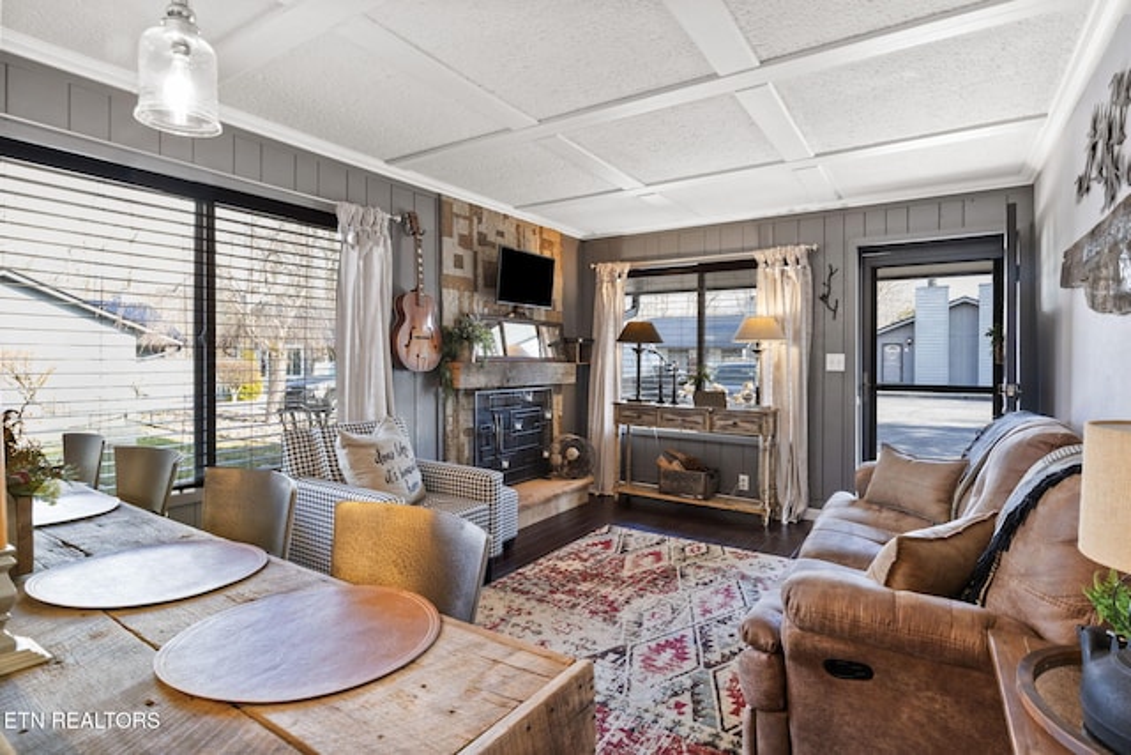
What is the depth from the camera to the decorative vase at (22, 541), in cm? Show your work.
Edge pixels: (19, 494), (21, 576)
Physical span across the view ~ 18.5 cm
Apparent span = sqrt((21 - 19)**2 + (576 - 494)**2) = 82 px
Focal length ~ 590 px
Distance = focal length * physical span / apparent span = 590 * 18.5 / 82 = 133.1 cm
